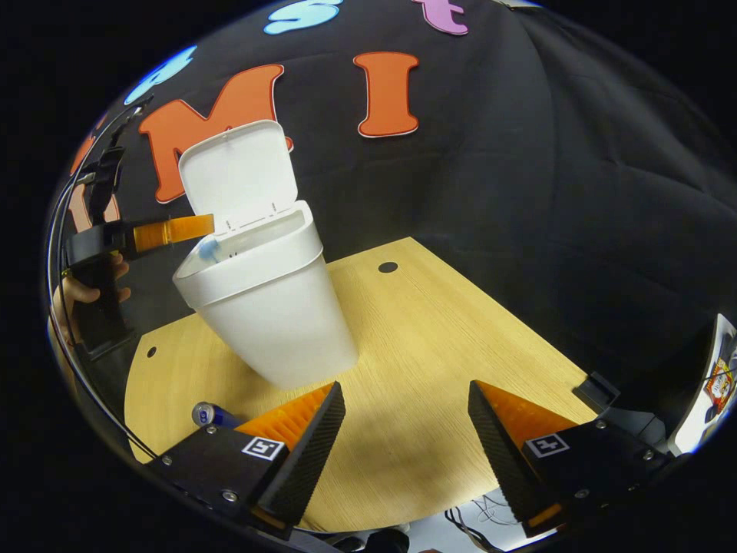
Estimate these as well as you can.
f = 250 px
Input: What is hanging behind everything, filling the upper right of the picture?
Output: A black cloth backdrop
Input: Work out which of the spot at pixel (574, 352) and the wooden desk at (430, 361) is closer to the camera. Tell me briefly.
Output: The wooden desk at (430, 361), I think.
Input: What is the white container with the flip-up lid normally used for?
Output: It is normally used for holding trash.
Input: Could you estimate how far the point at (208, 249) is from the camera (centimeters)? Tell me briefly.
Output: Somewhere near 37 cm.
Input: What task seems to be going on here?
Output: Putting something in the trash
